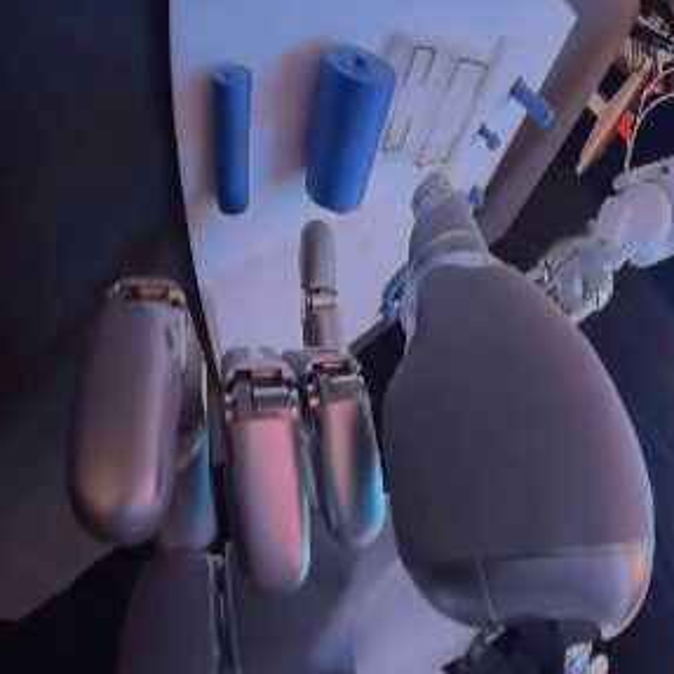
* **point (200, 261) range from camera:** 6.3 inches
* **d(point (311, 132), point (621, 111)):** 72.4 inches
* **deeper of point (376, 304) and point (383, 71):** point (376, 304)
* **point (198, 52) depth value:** 3.5 inches
